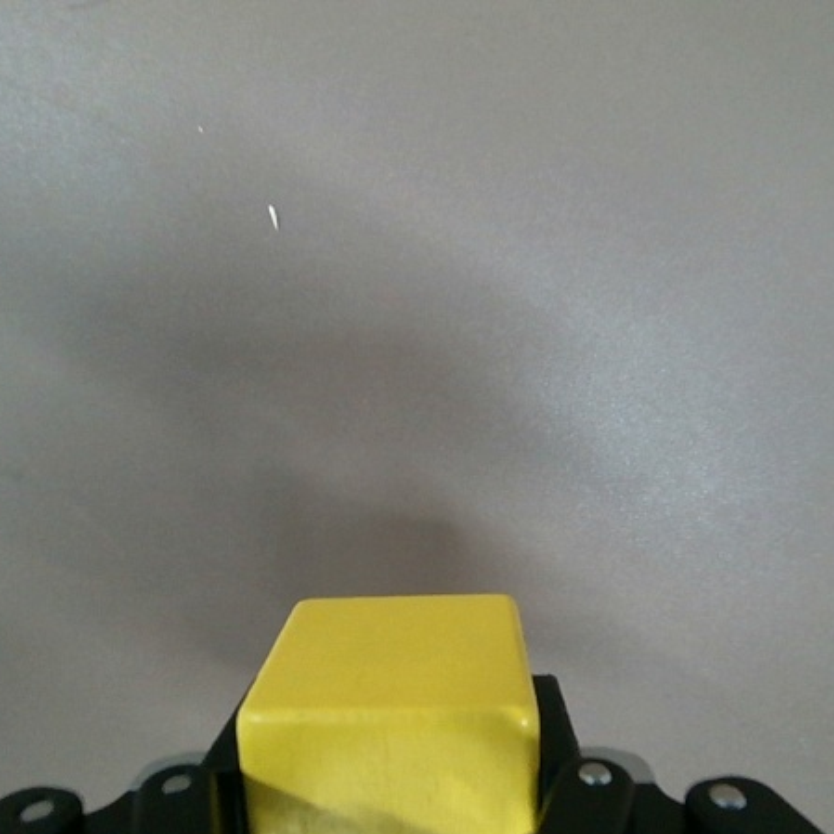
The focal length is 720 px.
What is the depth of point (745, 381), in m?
0.21
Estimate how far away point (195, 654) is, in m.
0.22
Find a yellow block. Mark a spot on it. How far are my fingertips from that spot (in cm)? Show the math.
Where the fingertips would meet: pixel (404, 710), depth ≈ 16.4 cm
Yellow block: pixel (387, 716), depth ≈ 11.7 cm
Forward = object depth - fingertip depth = 11.7 - 16.4 = -4.7 cm
Right of the fingertips ≈ 0.0 cm
Down from the fingertips ≈ -1.6 cm
Distance = sqrt(forward^2 + right^2 + down^2) = sqrt((-4.7)^2 + 0.0^2 + (-1.6)^2) = 5.0 cm
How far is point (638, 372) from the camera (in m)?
0.21
